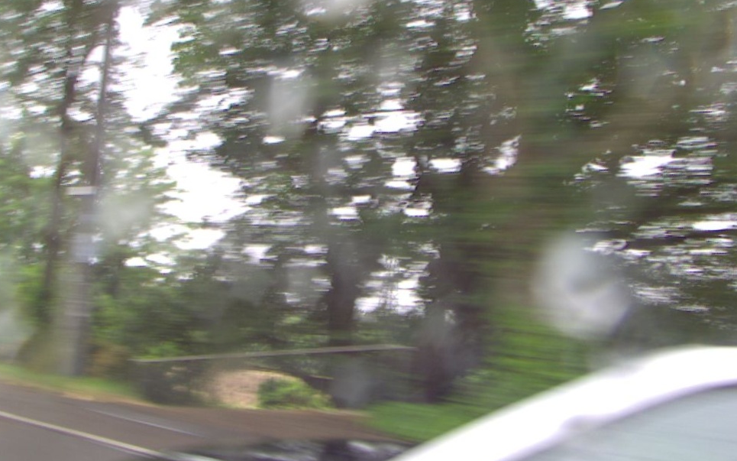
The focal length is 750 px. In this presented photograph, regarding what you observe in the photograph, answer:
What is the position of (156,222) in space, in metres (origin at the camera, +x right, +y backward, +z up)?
(-10.69, -37.59, 0.34)

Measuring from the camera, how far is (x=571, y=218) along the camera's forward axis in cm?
872

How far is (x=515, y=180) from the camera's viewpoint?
8.81 meters

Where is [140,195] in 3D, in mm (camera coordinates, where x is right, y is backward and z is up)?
(-10738, -35217, 1565)

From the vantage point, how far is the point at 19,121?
21.2 metres

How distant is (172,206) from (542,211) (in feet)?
103

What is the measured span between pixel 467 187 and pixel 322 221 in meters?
4.03

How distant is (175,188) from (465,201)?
23.1 meters

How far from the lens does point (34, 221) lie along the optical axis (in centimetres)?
3489

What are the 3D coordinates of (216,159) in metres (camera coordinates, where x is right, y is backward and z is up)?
(-2.59, -12.91, 1.14)

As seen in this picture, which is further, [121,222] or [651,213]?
[121,222]

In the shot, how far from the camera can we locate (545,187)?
8607 millimetres

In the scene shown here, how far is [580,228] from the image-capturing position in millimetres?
8707

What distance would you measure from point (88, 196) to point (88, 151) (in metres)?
0.65

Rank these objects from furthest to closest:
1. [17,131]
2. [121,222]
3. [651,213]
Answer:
[121,222], [17,131], [651,213]

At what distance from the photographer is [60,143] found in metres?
21.6

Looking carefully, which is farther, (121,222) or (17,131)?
(121,222)

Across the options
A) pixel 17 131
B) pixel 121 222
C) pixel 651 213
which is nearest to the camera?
pixel 651 213

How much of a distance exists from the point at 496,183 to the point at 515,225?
535 mm

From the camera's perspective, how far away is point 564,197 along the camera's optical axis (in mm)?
8722

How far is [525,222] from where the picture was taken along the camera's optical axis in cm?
878

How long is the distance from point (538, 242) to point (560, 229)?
0.89 ft
